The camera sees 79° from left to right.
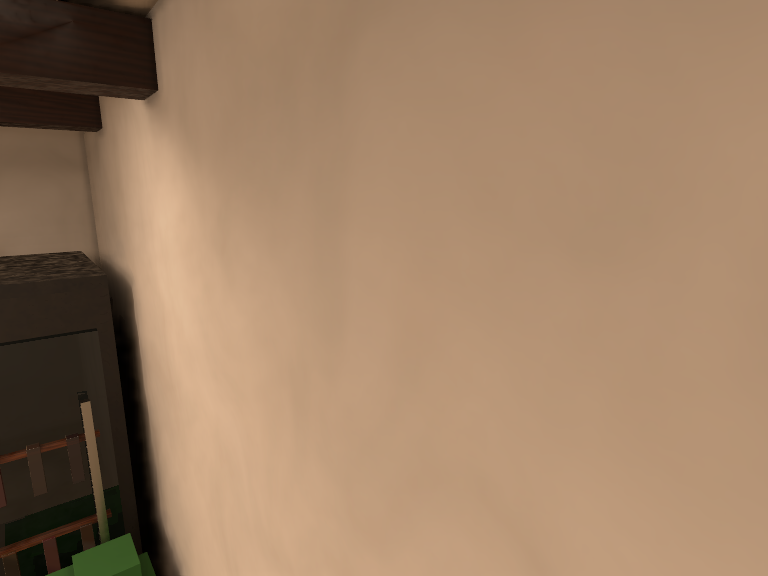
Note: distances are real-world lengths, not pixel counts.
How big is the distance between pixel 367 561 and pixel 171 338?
106.0 cm

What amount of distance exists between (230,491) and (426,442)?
0.849 meters

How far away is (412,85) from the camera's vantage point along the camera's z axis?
1.542 feet

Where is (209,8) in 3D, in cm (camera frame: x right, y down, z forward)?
(-32.4, -52.0, 86.9)

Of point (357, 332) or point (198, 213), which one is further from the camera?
point (198, 213)

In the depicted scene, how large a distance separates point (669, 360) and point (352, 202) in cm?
38.6

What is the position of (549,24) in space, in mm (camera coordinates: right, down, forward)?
(123, -196, 347)

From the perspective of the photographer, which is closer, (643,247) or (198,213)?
(643,247)

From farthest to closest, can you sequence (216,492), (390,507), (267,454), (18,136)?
(18,136) → (216,492) → (267,454) → (390,507)

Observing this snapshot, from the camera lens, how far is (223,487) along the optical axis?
4.005ft

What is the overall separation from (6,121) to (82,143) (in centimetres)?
73.9

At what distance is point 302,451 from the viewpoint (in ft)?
2.615

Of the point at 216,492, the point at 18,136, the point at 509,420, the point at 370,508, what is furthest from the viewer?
the point at 18,136

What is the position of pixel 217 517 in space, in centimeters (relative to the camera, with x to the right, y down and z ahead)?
(-46.7, 64.4, 131.0)

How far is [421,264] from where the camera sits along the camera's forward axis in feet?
1.622

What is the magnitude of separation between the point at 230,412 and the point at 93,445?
42.10 inches

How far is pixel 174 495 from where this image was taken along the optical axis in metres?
1.782

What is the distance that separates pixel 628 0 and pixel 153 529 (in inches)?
110.80

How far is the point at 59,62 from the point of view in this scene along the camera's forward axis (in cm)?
108.7

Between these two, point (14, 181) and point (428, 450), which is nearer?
point (428, 450)

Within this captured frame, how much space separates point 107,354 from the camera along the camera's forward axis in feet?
6.133

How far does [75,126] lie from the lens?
1.935 metres

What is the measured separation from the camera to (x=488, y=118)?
1.318 feet
